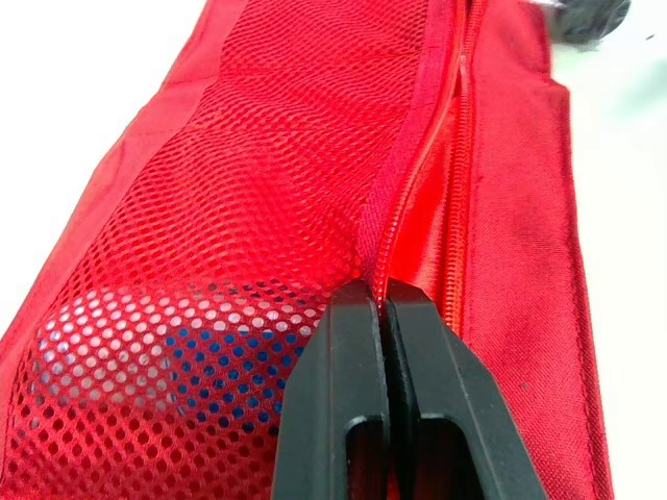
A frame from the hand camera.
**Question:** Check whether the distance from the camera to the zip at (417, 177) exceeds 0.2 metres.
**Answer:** no

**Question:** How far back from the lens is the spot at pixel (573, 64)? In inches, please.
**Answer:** 7.0 inches

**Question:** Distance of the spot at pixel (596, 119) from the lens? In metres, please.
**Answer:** 0.158 metres

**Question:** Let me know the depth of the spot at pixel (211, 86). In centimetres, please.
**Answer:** 16.4 centimetres

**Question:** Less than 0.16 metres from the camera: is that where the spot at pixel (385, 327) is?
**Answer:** yes

